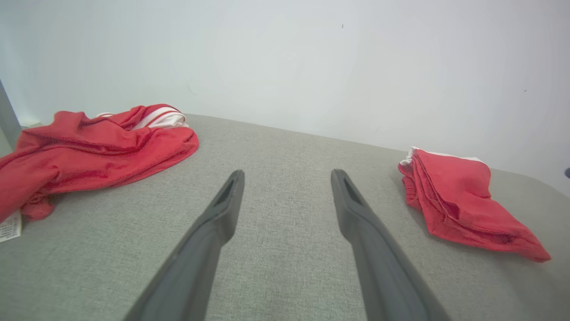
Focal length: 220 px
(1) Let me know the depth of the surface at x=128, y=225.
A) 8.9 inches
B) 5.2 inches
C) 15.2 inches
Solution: A
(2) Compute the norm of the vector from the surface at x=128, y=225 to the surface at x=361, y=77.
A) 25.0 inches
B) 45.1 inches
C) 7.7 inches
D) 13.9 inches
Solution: A
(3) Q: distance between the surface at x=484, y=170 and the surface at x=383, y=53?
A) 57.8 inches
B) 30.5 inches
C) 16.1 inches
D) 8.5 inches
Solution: C
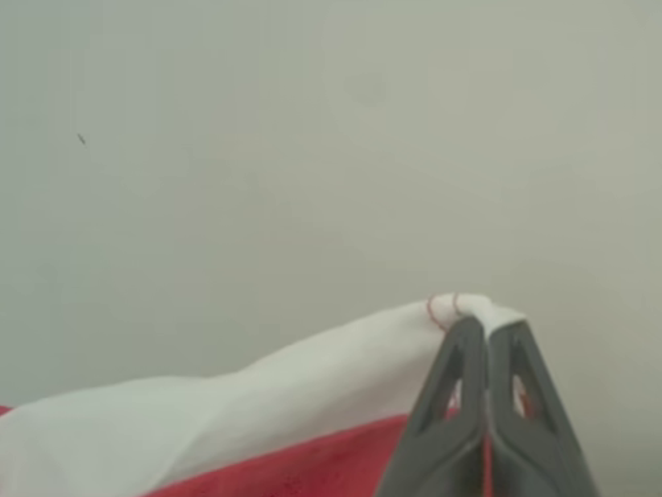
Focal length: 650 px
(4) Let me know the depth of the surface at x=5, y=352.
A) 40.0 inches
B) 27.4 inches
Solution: B
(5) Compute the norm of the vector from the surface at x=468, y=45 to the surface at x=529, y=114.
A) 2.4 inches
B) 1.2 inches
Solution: A
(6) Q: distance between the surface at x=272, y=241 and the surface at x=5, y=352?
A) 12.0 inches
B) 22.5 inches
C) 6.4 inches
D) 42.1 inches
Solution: A
